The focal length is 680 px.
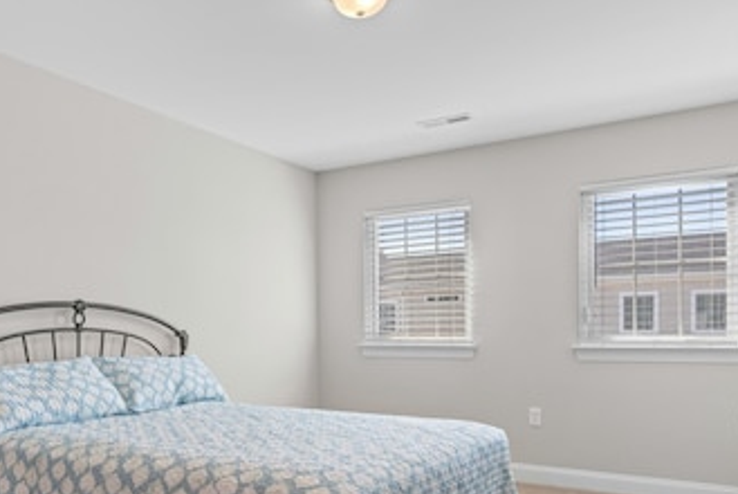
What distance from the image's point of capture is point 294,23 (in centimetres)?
305

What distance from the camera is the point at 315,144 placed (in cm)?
494

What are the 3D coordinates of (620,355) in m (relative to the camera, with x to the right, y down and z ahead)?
(1.55, 0.71, 4.50)

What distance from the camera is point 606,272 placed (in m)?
4.66

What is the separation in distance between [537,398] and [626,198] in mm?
1401

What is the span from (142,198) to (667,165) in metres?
3.18

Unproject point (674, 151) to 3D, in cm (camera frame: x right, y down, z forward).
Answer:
(180, -54, 452)

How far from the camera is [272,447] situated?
2366 mm

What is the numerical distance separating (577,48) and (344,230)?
2.52m

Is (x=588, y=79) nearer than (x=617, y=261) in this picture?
Yes

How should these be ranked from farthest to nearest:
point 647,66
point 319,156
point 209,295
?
point 319,156 > point 209,295 > point 647,66

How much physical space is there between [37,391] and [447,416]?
9.92ft

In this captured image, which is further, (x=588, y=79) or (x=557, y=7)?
(x=588, y=79)

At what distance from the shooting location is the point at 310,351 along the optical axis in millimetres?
5496

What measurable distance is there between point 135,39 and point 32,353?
63.3 inches

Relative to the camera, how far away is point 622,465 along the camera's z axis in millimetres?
4438

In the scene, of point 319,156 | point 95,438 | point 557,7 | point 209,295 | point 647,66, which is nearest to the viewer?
point 95,438

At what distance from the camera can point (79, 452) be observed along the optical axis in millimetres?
2311

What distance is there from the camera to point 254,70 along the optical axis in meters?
3.55

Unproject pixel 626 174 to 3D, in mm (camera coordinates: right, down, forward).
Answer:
(1572, -423, 4620)

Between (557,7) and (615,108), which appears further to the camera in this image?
(615,108)

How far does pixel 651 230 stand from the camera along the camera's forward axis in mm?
4577

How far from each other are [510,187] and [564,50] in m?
1.53
